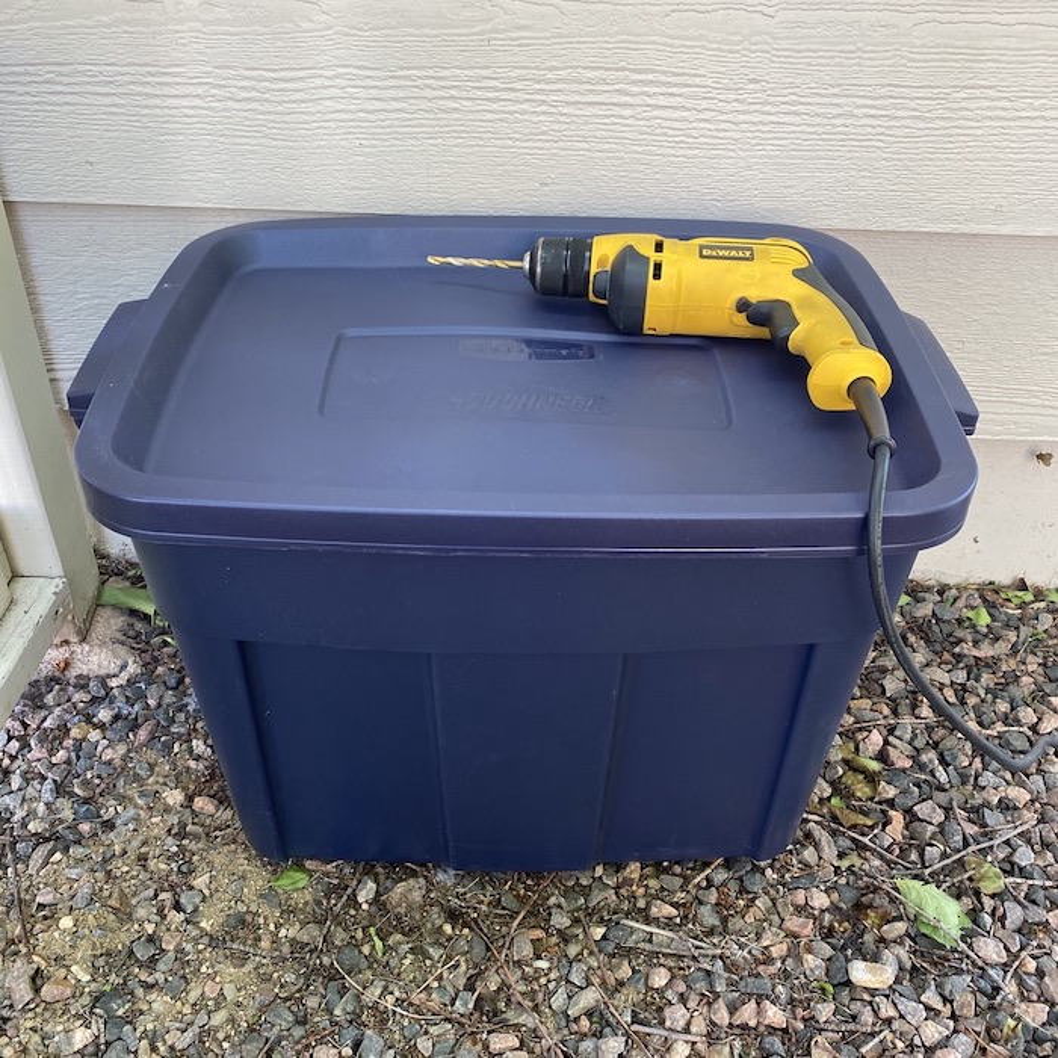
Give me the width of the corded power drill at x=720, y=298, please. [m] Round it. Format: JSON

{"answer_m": 0.07}

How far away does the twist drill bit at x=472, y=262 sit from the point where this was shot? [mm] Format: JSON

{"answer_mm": 1227}

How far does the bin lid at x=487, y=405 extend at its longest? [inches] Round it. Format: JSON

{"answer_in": 23}

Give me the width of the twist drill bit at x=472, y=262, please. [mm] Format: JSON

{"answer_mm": 7}

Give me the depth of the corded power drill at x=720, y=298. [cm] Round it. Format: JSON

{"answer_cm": 113}

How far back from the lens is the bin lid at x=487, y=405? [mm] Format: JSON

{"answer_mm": 1106}

